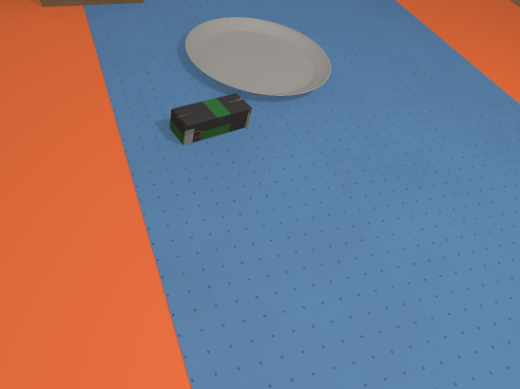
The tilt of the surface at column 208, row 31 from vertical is 64 degrees.
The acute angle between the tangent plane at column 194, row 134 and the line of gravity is 0 degrees.
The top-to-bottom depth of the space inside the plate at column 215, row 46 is 8 mm.
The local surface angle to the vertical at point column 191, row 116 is 90 degrees.
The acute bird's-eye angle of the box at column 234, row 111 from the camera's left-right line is 36 degrees.
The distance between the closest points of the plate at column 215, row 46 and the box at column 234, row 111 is 21 mm.
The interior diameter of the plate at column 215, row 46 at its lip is 144 mm.
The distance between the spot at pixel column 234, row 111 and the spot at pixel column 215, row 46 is 135 mm.
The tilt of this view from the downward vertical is 46 degrees.
